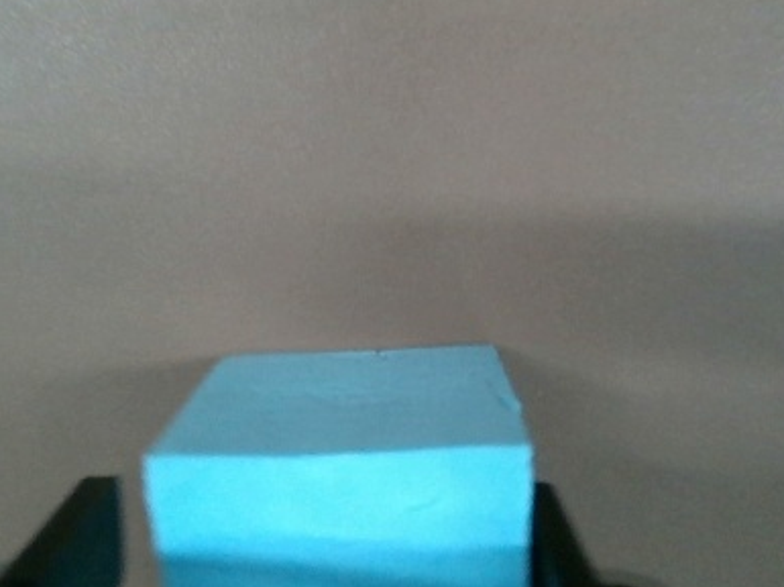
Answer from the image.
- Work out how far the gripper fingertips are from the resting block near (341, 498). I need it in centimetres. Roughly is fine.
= 4
